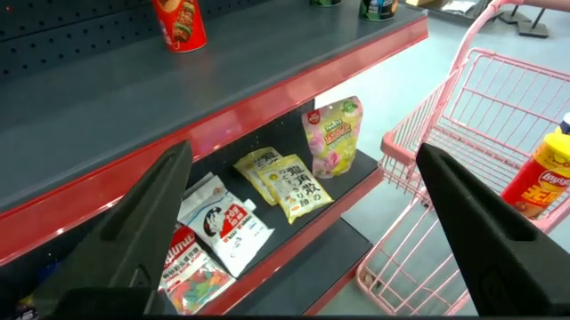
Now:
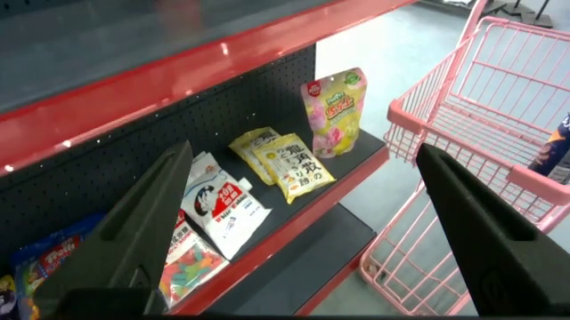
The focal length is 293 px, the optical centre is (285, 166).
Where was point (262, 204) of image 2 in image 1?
[265, 225]
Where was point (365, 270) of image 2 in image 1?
[361, 280]
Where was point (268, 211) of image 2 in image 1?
[271, 231]
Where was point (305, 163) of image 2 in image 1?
[305, 184]
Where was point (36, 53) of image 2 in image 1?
[77, 115]
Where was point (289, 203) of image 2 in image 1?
[291, 223]
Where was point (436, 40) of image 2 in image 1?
[435, 49]
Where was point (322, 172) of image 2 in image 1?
[321, 193]
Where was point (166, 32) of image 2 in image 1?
[187, 97]
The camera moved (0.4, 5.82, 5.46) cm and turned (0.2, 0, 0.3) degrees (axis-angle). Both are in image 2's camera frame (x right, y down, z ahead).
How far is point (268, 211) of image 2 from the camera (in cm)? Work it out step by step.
Match in image 1: (271, 231)
Lens distortion: small
Without the rotation = (271, 231) rotated by (-0.2, 0, -0.3) degrees = (271, 232)
Disparity in y = 232 - 211 = 21 px
Pixels from centre = 232 - 166 = 66 px
Depth = (focal length · move down - pixels from centre · move ahead) / disparity = (293 · 5.82 - 66 · 5.46) / 21 = (1705.26 - 360.36) / 21 = 1344.9 / 21 = 64.0 cm
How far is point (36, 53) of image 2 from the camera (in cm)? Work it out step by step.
Match in image 1: (77, 115)
Lens distortion: small
Without the rotation = (77, 115) rotated by (-0.2, 0, -0.3) degrees = (77, 117)
Disparity in y = 117 - 53 = 64 px
Pixels from centre = 117 - 166 = -49 px
Depth = (focal length · move down - pixels from centre · move ahead) / disparity = (293 · 5.82 - (-49) · 5.46) / 64 = (1705.26 - (-267.54)) / 64 = 1972.8 / 64 = 30.8 cm
